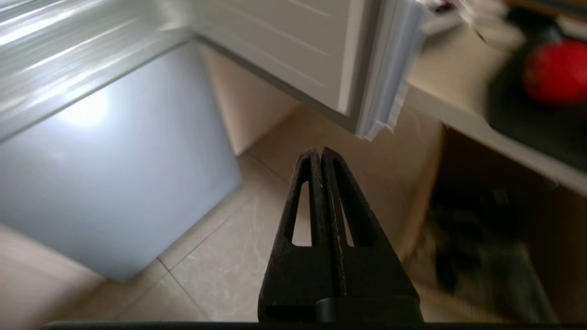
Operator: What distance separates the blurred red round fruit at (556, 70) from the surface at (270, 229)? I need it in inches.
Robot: I get 40.7 in.
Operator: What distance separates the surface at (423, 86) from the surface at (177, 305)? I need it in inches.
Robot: I get 43.3 in.
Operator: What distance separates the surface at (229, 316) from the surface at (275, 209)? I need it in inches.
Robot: I get 17.8 in.
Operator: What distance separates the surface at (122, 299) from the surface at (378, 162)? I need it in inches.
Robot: I get 48.2 in.
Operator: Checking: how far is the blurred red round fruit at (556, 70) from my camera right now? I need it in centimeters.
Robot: The blurred red round fruit at (556, 70) sits about 39.3 cm away.
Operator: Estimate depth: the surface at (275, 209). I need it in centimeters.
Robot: I'd say 129.6 cm.
